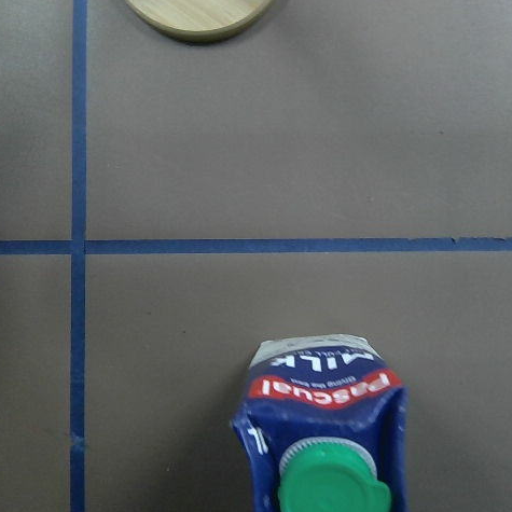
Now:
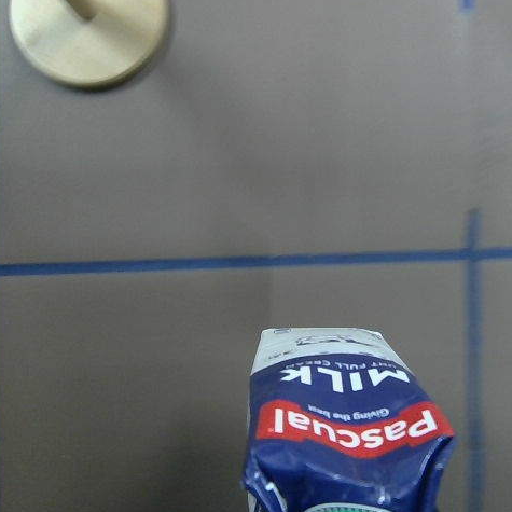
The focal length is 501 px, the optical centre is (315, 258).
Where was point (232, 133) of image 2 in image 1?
[359, 95]
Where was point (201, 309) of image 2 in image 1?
[321, 298]
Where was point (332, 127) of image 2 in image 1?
[474, 91]
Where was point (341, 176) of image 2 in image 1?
[483, 147]
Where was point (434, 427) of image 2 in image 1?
moved
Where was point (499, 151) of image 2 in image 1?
out of view
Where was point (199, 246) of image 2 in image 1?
[321, 225]
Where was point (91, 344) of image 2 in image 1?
[194, 336]
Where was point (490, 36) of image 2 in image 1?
out of view
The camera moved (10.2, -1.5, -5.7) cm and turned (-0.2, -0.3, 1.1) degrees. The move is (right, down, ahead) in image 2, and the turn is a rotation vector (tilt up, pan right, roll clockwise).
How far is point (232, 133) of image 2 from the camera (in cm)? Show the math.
Same point in image 1: (359, 95)
Lens distortion: small
Without the rotation = (359, 95) rotated by (0.2, 0.3, -1.1) degrees = (359, 92)
Shift in x = 359 - 232 = 127 px
Pixels from centre = 359 - 315 = 44 px
Depth = (focal length * move right - pixels from centre * move ahead) / shift = (501 * 10.2 - 44 * (-5.7)) / 127 = (5110.2 - (-250.8)) / 127 = 5361 / 127 = 42.2 cm
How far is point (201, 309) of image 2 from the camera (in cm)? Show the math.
Same point in image 1: (321, 298)
Lens distortion: small
Without the rotation = (321, 298) rotated by (0.2, 0.3, -1.1) degrees = (324, 296)
Shift in x = 324 - 201 = 123 px
Pixels from centre = 324 - 315 = 9 px
Depth = (focal length * move right - pixels from centre * move ahead) / shift = (501 * 10.2 - 9 * (-5.7)) / 123 = (5110.2 - (-51.3)) / 123 = 5161.5 / 123 = 42.0 cm
